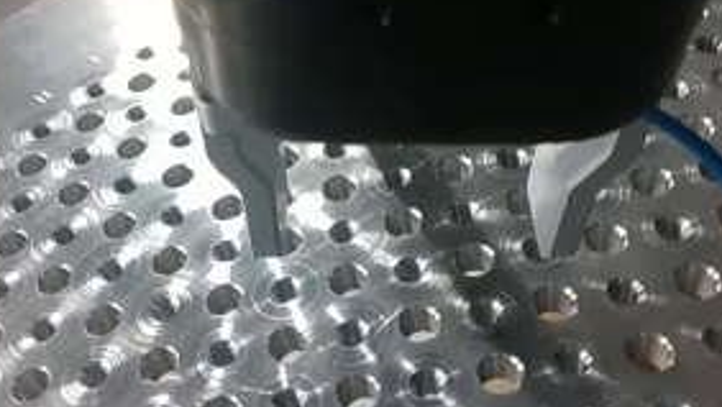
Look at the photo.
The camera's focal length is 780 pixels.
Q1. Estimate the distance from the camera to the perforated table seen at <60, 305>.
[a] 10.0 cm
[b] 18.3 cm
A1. [b] 18.3 cm

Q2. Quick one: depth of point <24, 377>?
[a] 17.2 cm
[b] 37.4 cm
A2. [a] 17.2 cm

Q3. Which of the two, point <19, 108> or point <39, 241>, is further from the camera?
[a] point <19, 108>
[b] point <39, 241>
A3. [a] point <19, 108>

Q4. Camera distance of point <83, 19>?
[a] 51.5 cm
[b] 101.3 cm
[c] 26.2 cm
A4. [c] 26.2 cm

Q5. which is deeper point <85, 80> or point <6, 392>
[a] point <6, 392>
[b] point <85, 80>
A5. [b] point <85, 80>

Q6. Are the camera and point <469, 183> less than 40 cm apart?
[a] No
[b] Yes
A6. [b] Yes

